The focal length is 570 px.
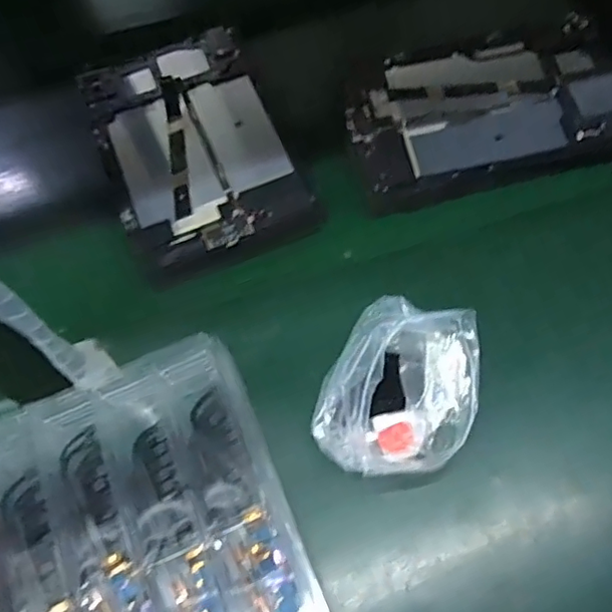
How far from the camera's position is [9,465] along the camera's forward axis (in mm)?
412

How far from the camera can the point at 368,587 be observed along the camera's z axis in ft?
1.113

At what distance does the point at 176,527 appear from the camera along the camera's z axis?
0.360m

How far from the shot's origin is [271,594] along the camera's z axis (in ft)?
1.079

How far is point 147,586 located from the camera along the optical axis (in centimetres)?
33.9

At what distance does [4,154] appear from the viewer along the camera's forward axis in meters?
1.059

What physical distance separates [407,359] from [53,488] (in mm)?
250

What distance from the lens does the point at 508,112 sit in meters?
0.498

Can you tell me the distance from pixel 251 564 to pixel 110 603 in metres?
0.086

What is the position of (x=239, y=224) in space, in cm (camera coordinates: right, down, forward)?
(-4.7, -5.7, 48.3)

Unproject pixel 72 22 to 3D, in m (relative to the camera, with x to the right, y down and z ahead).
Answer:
(-0.326, -0.396, 0.985)

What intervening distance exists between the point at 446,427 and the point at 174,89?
0.395 metres

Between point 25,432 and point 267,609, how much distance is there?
20.5 cm

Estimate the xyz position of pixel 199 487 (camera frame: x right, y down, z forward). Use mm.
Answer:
(-67, 123, 373)

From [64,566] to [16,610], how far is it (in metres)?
0.036

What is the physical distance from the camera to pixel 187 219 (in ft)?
1.621

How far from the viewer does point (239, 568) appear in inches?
13.28
